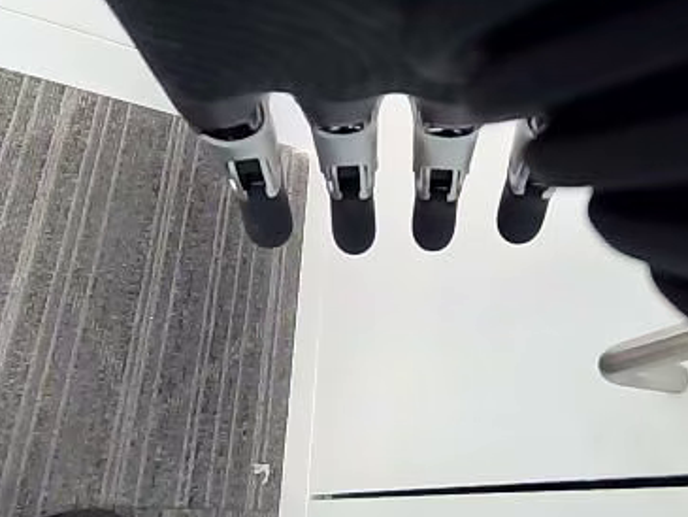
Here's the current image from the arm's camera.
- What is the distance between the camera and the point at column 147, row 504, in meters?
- 0.578 meters or so.
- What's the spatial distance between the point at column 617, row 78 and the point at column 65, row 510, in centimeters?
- 61.4 centimeters
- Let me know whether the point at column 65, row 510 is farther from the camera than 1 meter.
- no
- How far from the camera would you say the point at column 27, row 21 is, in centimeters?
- 58.6 centimeters, roughly.
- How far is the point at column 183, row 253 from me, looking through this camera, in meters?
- Somewhere near 0.651 meters.
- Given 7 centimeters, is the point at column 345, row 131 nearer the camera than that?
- no
